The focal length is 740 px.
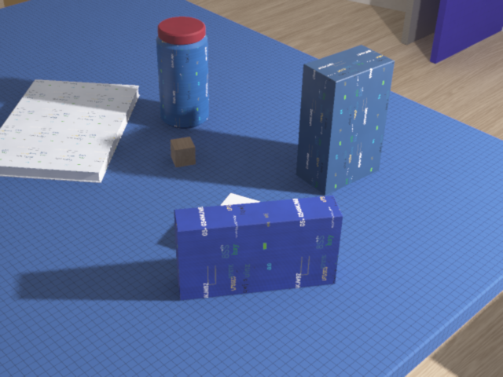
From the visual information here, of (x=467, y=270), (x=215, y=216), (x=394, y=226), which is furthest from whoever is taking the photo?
(x=394, y=226)

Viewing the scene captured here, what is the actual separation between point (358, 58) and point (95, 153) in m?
0.363

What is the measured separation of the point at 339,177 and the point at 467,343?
1.240m

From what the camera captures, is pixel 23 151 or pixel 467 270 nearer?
pixel 467 270

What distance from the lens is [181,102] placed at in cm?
103.3

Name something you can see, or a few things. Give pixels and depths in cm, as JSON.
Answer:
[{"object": "jar", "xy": [182, 71], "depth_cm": 100.5}]

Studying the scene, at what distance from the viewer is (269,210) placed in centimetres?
75.4

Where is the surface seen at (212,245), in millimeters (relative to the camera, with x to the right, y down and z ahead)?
(-39, 57, 742)

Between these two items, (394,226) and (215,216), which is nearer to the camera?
(215,216)

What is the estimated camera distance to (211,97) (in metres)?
1.141

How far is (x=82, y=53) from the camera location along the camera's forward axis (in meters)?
1.259

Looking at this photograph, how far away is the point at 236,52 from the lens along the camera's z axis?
1.276 meters

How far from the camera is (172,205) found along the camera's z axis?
3.001 feet

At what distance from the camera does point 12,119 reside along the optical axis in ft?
3.424

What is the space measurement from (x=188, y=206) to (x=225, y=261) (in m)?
0.173

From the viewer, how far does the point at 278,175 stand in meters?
0.972

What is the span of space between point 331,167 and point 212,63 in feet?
1.333

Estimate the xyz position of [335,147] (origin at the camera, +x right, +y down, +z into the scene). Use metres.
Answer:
(0.103, -0.050, 0.902)
